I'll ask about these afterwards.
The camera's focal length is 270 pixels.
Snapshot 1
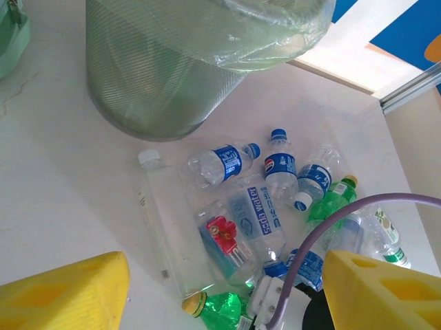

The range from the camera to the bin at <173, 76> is 30.5cm.
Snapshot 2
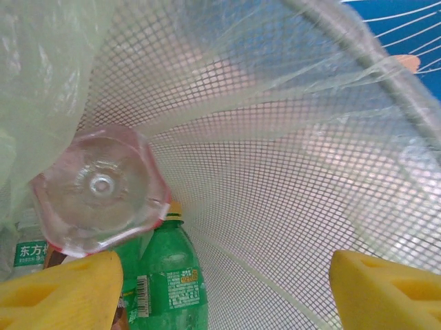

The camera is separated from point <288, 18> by 8.6cm.
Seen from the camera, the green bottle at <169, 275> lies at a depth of 21.9cm.
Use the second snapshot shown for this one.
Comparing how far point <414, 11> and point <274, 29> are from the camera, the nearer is point <274, 29>.
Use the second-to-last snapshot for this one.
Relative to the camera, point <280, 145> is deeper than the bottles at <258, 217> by 10.4cm.
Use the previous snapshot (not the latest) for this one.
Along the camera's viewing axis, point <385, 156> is 75.8cm out.
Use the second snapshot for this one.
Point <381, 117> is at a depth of 9.6cm.
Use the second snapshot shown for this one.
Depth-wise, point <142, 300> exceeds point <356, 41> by 13.1cm.
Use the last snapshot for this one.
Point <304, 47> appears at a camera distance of 9.3cm.
